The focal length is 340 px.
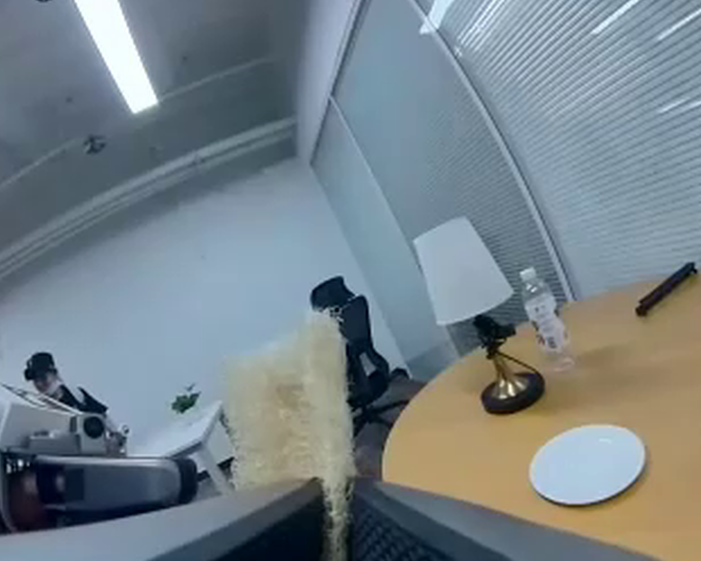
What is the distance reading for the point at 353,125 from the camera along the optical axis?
234.0 cm

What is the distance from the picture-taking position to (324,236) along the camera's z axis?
148.35 inches

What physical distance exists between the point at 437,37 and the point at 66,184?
12.212ft

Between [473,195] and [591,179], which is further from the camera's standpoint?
[473,195]

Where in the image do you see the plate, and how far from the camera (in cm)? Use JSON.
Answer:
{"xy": [589, 467], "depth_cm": 35.5}

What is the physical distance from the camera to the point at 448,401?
2.598ft

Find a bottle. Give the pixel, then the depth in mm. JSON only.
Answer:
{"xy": [541, 315], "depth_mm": 648}

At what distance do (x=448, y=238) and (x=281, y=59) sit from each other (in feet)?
10.140

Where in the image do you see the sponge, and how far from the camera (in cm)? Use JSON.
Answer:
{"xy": [290, 394], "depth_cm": 11.2}

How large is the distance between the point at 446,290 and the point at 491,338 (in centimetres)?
14.2

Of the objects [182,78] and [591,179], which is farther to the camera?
[182,78]

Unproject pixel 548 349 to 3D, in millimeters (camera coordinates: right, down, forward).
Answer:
(420, 140, 654)

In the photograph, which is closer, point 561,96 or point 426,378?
point 561,96

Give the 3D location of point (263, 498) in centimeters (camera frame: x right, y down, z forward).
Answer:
(-2.4, 6.0, 8.1)

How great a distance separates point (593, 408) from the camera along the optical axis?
1.552 ft

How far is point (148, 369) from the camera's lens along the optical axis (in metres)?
3.195

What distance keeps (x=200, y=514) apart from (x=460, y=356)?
2.480 m

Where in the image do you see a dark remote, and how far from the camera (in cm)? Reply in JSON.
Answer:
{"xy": [661, 288], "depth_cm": 68.3}

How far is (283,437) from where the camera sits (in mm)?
109

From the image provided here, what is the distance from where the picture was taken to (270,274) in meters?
3.608

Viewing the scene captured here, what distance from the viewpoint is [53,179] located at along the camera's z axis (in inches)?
112.69
